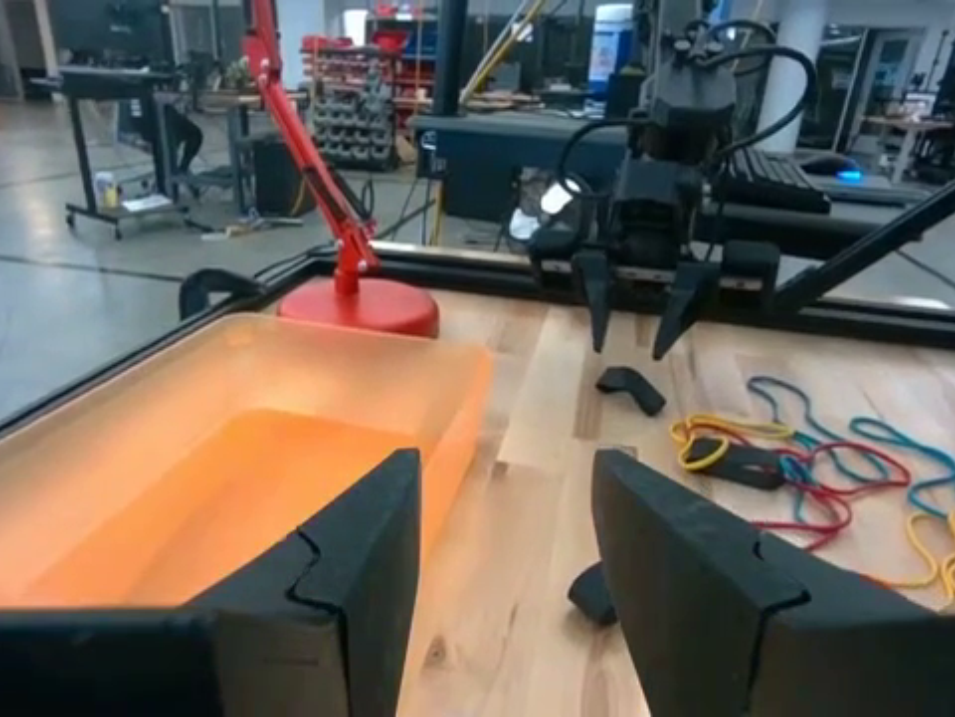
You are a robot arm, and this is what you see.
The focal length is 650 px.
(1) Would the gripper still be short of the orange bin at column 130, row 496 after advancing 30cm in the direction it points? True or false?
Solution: False.
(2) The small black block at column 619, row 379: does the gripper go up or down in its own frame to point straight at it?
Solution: down
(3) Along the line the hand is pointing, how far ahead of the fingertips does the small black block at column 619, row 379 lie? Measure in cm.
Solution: 37.2
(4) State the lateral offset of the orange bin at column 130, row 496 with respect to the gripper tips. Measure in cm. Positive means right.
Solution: -18.7
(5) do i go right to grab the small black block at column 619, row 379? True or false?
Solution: True.
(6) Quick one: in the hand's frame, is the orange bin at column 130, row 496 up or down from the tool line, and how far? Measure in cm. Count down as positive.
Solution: 13.3
